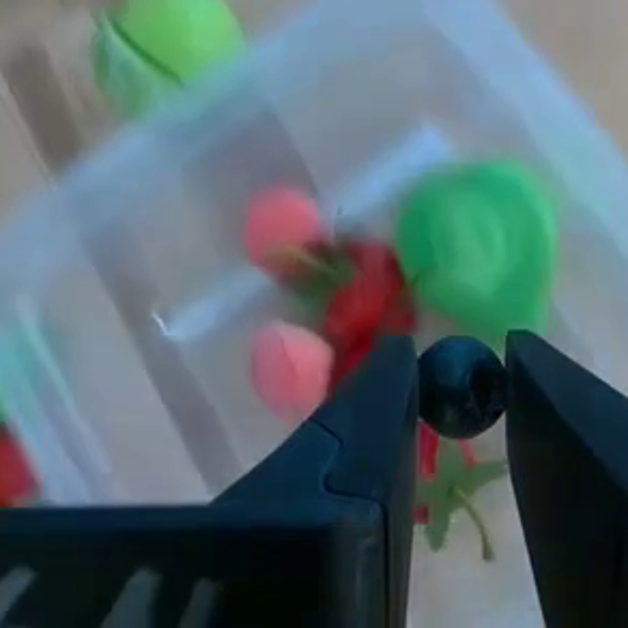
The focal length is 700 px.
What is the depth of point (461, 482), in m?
0.23
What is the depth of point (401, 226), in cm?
21.2
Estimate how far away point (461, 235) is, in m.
0.20
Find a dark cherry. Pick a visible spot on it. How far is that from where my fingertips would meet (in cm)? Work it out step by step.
Where the fingertips would meet: at (467, 361), depth ≈ 10.9 cm
Dark cherry: at (465, 383), depth ≈ 10.1 cm
Ahead = object depth - fingertip depth = 10.1 - 10.9 = -0.8 cm
Right of the fingertips ≈ -0.1 cm
Down from the fingertips ≈ 0.2 cm
Distance = √(ahead² + right² + down²) = √((-0.8)² + (-0.1)² + 0.2²) = 0.8 cm
